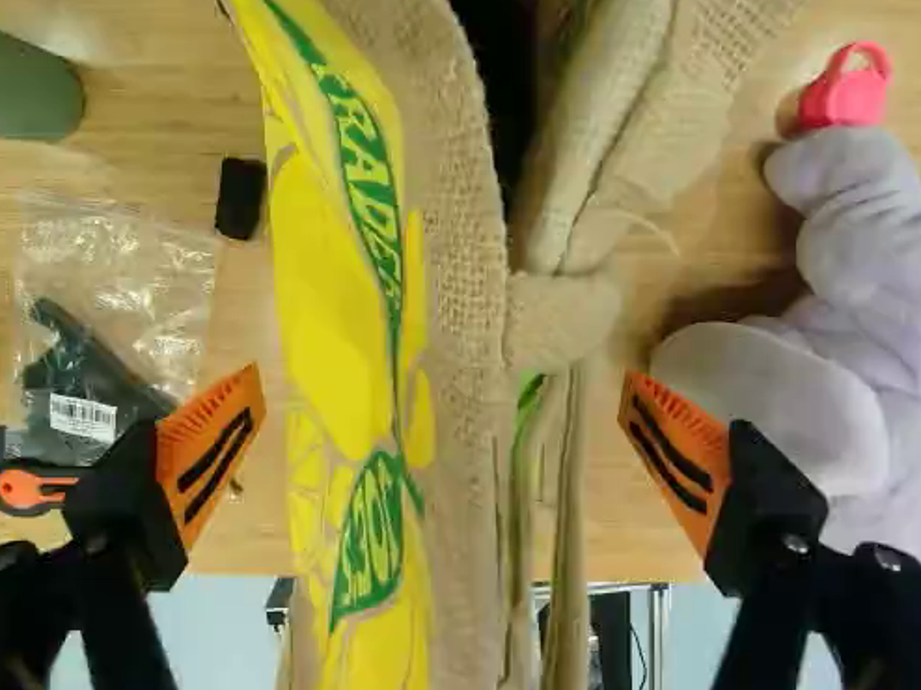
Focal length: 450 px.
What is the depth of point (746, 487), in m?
0.114
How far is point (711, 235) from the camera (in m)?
0.368
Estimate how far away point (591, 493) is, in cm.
40.8
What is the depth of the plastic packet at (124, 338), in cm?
38.0
